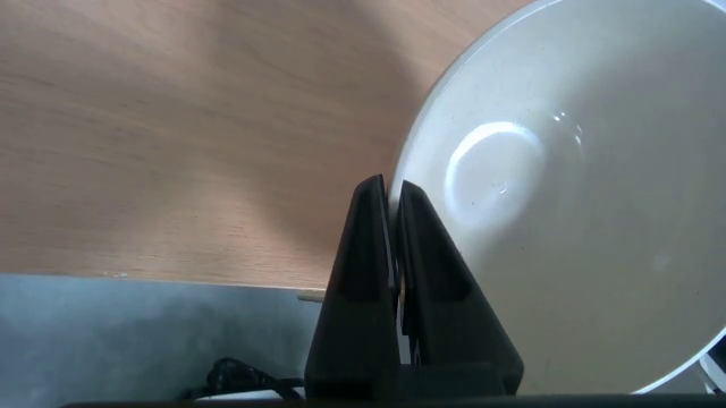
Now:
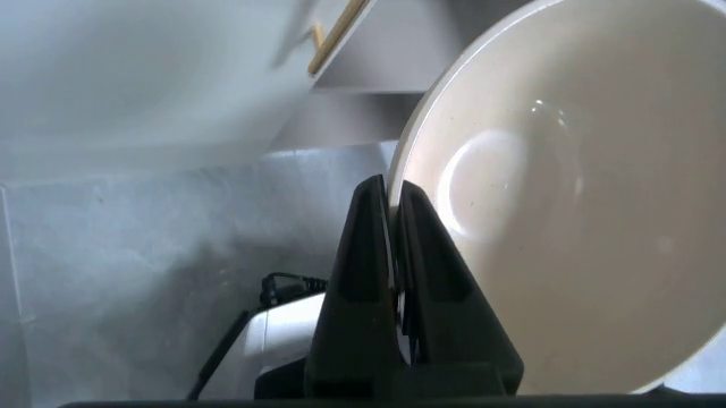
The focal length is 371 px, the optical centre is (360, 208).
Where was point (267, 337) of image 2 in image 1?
out of view
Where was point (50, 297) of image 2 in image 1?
out of view
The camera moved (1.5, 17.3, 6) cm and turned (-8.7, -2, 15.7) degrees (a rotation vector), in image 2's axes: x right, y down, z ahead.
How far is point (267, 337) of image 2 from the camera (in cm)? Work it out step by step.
Same point in image 1: out of view, so can't triangulate
Depth by eye ≈ 60.4 cm
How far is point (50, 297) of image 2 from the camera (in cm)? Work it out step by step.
Same point in image 1: out of view, so can't triangulate
Depth by eye ≈ 67.1 cm
